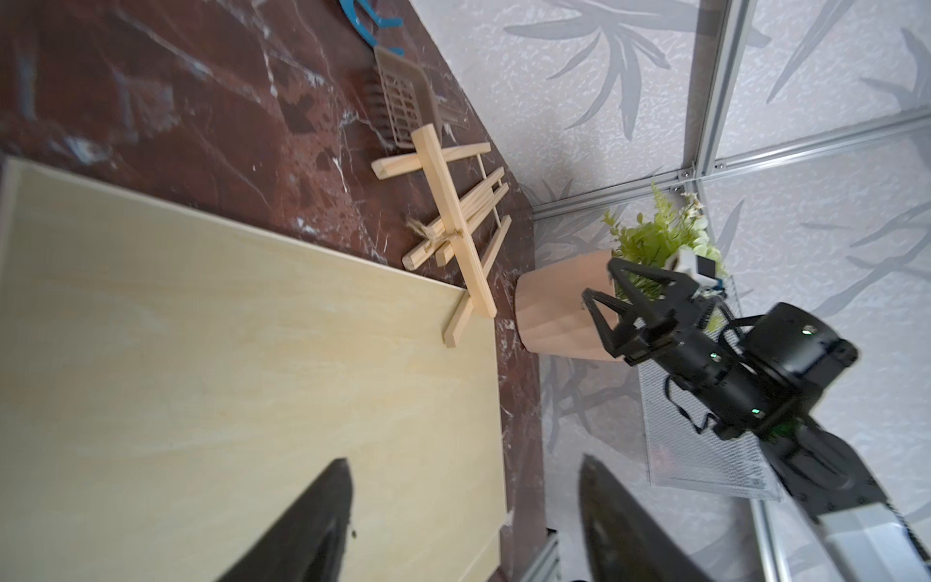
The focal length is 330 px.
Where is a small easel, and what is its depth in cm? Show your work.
Position in the image: (447, 233)
Opposite edges: (424, 126), (486, 316)
Apparent span = sqrt((486 - 424)^2 + (316 - 126)^2) = 200 px
Real span: about 22.3 cm
Depth = focal length * real span / apparent span = 330 * 22.3 / 200 = 36.8 cm
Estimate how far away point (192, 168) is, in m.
0.18
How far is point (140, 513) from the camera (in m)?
0.14
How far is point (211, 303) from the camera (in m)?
0.18
